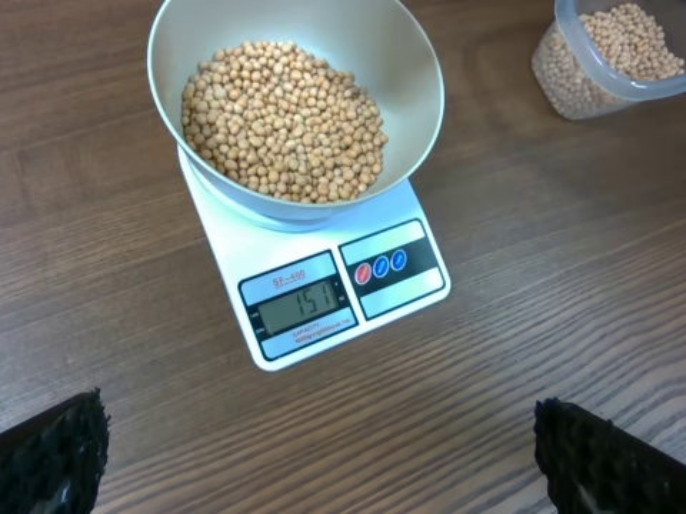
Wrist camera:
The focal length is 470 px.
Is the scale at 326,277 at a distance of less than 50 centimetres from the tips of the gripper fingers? Yes
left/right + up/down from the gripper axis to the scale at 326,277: Left 0.5 centimetres and down 7.9 centimetres
